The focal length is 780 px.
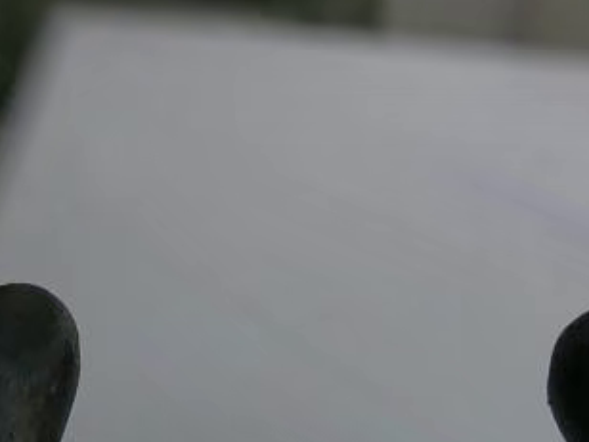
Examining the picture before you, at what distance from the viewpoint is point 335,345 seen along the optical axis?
0.266m

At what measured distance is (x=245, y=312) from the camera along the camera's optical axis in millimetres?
277

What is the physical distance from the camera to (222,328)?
0.265 m

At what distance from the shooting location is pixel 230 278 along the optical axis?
0.299 metres

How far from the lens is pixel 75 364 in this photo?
98 mm

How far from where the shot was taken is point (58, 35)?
0.644m

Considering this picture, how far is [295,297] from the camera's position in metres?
0.292

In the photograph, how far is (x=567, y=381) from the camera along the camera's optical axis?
0.323ft

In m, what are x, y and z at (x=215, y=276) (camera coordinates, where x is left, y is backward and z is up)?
(0.030, -0.299, -0.022)

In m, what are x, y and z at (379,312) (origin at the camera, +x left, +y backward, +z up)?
(-0.032, -0.289, -0.034)

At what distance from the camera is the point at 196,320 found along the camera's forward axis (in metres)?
0.268
